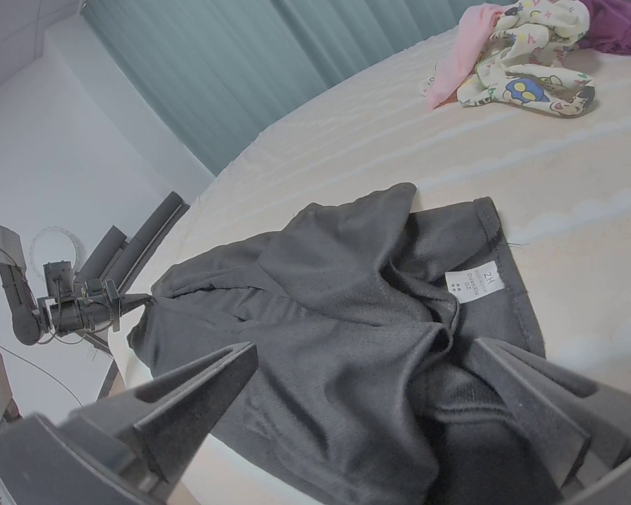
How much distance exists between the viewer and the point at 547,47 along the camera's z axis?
11.9cm

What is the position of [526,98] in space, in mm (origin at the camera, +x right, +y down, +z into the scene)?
(201, -148, 144)

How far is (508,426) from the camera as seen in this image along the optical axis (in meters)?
0.065

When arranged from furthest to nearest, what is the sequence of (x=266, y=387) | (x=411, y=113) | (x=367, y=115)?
(x=367, y=115) → (x=411, y=113) → (x=266, y=387)

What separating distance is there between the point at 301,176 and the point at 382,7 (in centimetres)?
137.2

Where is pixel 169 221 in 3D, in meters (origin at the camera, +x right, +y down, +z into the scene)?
(-1.418, -0.264, 2.149)

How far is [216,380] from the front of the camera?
2.93 inches

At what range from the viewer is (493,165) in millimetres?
149

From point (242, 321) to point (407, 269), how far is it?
0.160 m

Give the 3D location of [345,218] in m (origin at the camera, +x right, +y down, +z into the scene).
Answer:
(0.025, -0.028, 0.194)

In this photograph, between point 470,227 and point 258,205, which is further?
point 258,205

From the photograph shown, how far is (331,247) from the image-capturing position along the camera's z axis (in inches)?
7.31

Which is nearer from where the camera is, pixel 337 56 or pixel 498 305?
pixel 498 305

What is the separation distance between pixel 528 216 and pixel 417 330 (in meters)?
0.103

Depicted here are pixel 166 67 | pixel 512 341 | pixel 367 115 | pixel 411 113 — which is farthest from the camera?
pixel 166 67

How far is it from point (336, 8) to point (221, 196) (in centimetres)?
129.7

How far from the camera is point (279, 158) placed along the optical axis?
587mm

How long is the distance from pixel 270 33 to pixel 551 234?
1847mm

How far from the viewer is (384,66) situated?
711mm

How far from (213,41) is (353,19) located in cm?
105.1

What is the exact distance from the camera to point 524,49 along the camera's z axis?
129mm

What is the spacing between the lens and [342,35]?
3.565ft
